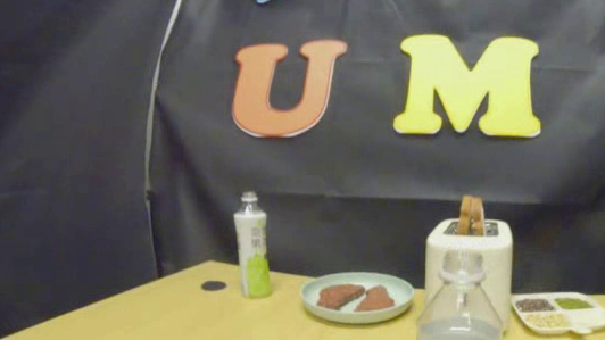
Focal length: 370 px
Q1. Depth reading at the pale green round plate at (357, 298) in centimetres? A rough figure will do. Answer in a sentence.
A1. It's roughly 62 centimeters from the lens.

Q2. How far is the pale green round plate at (357, 298) to the white divided dish at (563, 312) in centimetres? A rough figure will do. Answer in a sentence.
A2. I'd say 36 centimeters.

Q3. Which one is closer to the lens, the white divided dish at (563, 312) or the spot at (206, 316), in this image? Answer in a sentence.
A3. That's the white divided dish at (563, 312).

Q4. Compare the spot at (409, 17) with the spot at (271, 58): which one is closer to the camera? Tell me briefly.
A4. The spot at (409, 17), by the look of it.

Q5. Which has the lower depth value, the spot at (171, 104) or the spot at (545, 314)? Tell me briefly.
A5. Going with the spot at (545, 314).

Q6. what is distance of the spot at (275, 134) to the camera
(in centimetres) A rough figure will do. Tell me briefly.
A6. Depth: 92 centimeters.

Q7. Let me know whether the spot at (398, 1) is farther from the camera than 40 centimeters. Return a boolean.
A7. True

